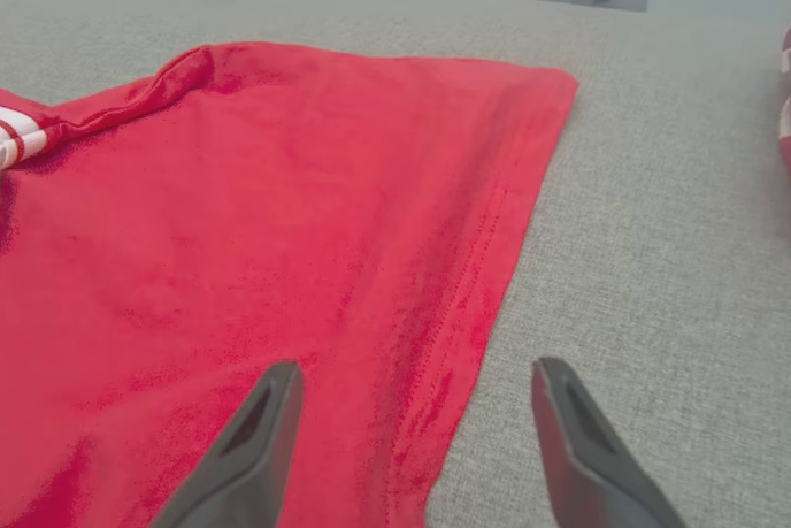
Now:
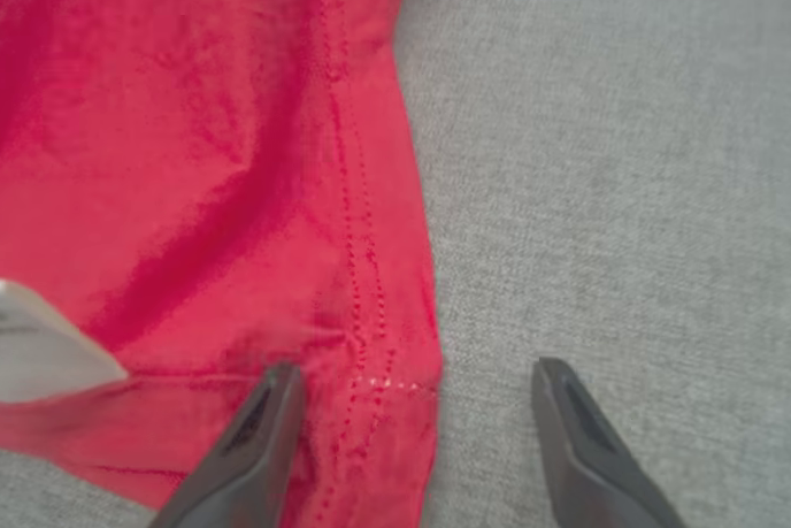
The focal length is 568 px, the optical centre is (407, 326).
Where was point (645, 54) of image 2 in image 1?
[629, 321]
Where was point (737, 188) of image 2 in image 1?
[688, 442]
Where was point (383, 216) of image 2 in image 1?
[426, 440]
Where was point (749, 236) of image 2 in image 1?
[693, 483]
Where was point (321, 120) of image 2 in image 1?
[386, 359]
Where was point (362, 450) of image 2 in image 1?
out of view
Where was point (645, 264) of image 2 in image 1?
hidden
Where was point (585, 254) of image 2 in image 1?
hidden
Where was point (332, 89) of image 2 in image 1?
[396, 335]
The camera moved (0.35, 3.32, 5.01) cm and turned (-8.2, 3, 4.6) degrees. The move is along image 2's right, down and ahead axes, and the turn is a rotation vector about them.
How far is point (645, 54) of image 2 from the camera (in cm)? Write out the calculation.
Match in image 1: (629, 321)
Lens distortion: small
Corrected for the turn = (629, 321) rotated by (8.2, -3, -4.6) degrees = (594, 223)
Disparity in y = 223 − 54 = 169 px
Pixels from centre = 223 − 326 = -103 px
Depth = (focal length × move down − pixels from centre × move ahead) ÷ disparity = (568 × 3.32 − (-103) × 5.01) ÷ 169 = (1885.76 − (-516.03)) ÷ 169 = 2401.79 ÷ 169 = 14.2 cm
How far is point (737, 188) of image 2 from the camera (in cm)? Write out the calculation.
Match in image 1: (688, 442)
Lens distortion: small
Corrected for the turn = (688, 442) rotated by (8.2, -3, -4.6) degrees = (653, 337)
Disparity in y = 337 − 188 = 149 px
Pixels from centre = 337 − 326 = 11 px
Depth = (focal length × move down − pixels from centre × move ahead) ÷ disparity = (568 × 3.32 − 11 × 5.01) ÷ 149 = (1885.76 − 55.11) ÷ 149 = 1830.65 ÷ 149 = 12.3 cm
